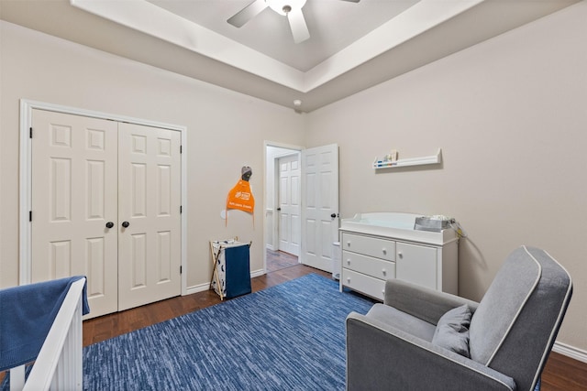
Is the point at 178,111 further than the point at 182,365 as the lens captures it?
Yes

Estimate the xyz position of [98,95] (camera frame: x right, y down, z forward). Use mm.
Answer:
(-1984, -1017, 2486)

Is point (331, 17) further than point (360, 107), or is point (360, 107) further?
point (360, 107)

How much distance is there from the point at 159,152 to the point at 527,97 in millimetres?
3701

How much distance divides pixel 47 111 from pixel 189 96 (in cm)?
134

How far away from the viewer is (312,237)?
4.11 metres

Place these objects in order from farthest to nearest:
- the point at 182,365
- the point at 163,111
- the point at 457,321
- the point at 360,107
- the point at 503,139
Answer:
the point at 360,107
the point at 163,111
the point at 503,139
the point at 182,365
the point at 457,321

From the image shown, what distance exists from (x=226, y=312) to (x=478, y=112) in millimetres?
3276

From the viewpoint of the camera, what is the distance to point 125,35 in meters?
2.26

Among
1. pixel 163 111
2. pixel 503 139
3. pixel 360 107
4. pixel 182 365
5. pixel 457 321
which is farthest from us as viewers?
pixel 360 107

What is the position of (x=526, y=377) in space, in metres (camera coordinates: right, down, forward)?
(0.83, 0.65, 0.87)

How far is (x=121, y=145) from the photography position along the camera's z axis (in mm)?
2611

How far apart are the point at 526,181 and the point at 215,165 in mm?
3308

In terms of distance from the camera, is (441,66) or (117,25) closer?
(117,25)

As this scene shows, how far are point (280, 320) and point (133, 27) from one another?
3019 mm

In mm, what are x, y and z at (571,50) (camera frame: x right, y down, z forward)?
(2201, -1146, 1932)

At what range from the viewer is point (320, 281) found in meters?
3.45

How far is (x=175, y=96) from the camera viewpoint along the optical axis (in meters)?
2.95

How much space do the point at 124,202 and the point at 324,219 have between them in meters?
2.66

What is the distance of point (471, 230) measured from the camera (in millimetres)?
2465

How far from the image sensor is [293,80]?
3340 millimetres

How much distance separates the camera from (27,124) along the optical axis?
2.15 metres

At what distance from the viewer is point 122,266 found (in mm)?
2627
